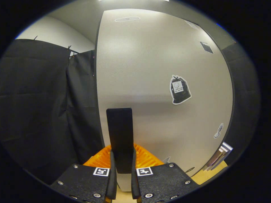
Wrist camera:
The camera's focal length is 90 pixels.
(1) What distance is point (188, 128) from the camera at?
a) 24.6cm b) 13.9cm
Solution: b)
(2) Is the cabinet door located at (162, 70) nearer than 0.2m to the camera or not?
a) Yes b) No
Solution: a)
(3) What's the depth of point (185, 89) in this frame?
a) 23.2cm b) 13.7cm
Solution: b)
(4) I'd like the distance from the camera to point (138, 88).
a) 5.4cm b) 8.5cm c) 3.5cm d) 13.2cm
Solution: d)
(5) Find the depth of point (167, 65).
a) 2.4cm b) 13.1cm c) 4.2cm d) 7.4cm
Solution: b)
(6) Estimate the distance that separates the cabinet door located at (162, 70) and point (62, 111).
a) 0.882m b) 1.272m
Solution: a)
